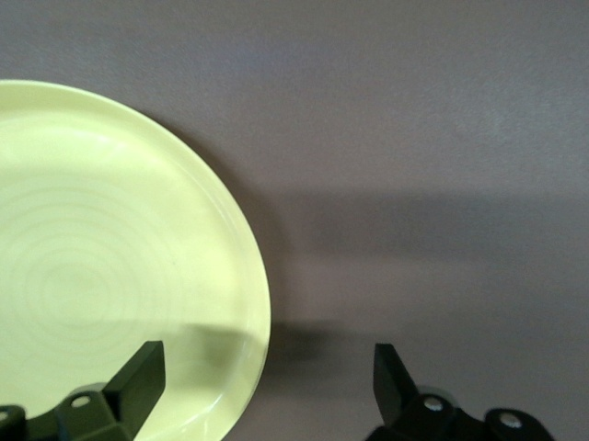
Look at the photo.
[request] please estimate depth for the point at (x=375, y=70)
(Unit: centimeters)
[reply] It's 15.8 centimeters away.
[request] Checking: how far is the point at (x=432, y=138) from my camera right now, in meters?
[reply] The camera is 0.163 meters from the point at (x=432, y=138).
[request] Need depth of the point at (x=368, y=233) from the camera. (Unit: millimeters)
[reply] The camera is 169 millimeters from the point at (x=368, y=233).
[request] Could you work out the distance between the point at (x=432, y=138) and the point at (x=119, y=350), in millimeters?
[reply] Straight line: 177 millimeters.
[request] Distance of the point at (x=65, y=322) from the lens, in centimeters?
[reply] The point at (x=65, y=322) sits about 16.5 centimeters away.
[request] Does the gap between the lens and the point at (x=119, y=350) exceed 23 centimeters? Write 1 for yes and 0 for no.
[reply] 0
